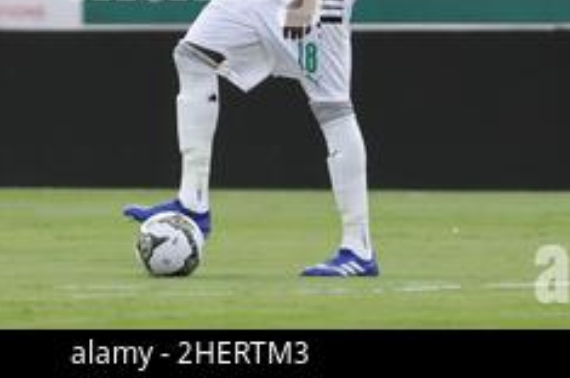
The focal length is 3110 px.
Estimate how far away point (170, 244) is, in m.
14.008
